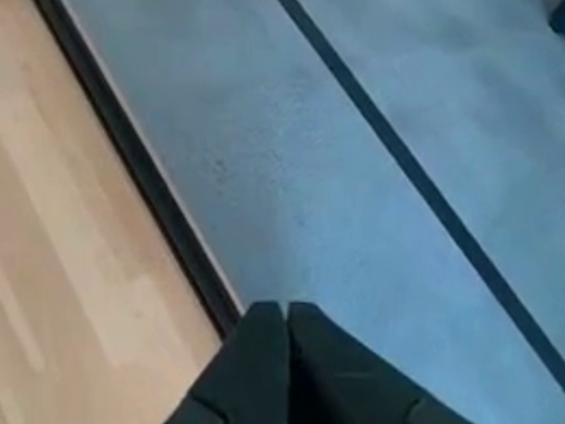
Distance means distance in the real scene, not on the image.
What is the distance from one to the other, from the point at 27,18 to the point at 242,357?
0.718 meters

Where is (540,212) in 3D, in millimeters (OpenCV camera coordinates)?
(778, 1, 2254)

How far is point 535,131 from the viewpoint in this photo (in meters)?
2.458

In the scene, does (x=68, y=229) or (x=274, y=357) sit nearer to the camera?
(x=274, y=357)

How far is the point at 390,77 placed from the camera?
7.536 feet

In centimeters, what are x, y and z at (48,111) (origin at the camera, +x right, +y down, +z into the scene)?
(-22.8, -9.7, 66.5)

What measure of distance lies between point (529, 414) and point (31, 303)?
1.565 metres

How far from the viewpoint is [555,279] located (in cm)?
211.9

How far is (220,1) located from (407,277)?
1.005m

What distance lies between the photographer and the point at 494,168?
89.49 inches

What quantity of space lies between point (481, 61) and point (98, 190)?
214.3 cm

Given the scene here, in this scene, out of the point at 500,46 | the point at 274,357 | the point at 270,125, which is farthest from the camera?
the point at 500,46

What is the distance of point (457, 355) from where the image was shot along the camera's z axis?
1.829 meters

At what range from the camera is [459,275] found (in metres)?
1.975

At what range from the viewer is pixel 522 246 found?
2.140m

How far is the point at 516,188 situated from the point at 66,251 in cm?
189.4

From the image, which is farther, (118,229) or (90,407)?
(118,229)

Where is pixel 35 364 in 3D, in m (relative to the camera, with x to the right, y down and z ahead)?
(-0.196, 0.121, 0.539)

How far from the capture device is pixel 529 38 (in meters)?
2.745

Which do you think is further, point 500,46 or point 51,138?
point 500,46

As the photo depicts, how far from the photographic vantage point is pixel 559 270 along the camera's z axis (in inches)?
84.63

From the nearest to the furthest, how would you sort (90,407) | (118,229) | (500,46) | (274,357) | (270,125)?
(274,357), (90,407), (118,229), (270,125), (500,46)

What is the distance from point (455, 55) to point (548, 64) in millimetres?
437
